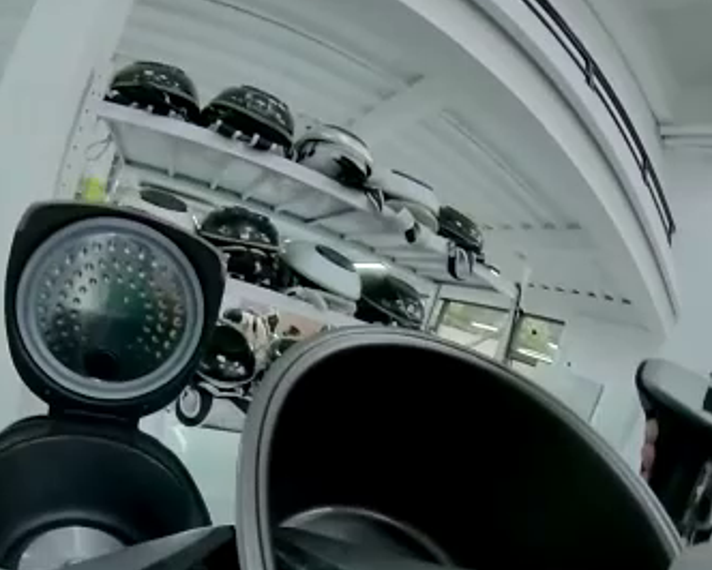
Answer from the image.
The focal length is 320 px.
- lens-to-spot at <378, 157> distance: 3056 mm
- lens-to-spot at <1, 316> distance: 568 mm
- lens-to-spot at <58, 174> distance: 704 mm
